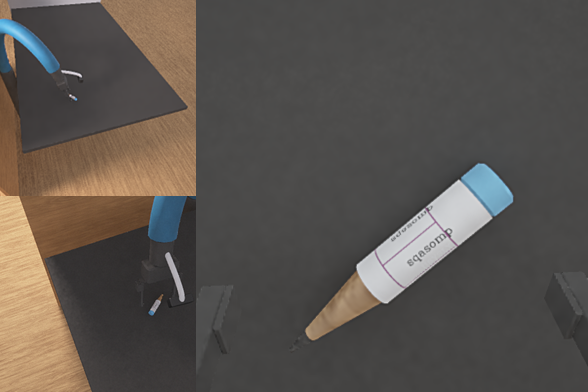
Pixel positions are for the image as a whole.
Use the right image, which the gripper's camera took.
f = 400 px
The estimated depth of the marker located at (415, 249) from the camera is 12.0 centimeters.
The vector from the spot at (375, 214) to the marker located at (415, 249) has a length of 1.9 centimeters.
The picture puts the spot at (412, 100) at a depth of 12.2 centimeters.
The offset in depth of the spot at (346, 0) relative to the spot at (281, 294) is -2.4 centimeters.
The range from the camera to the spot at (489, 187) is 11.7 centimeters.
